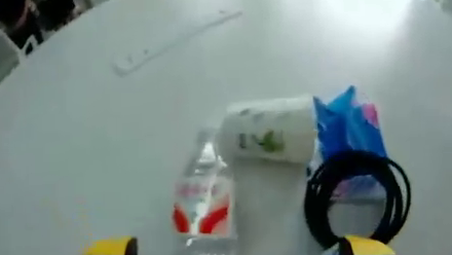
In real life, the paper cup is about 8.7 centimeters long.
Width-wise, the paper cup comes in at 5.4 centimeters.
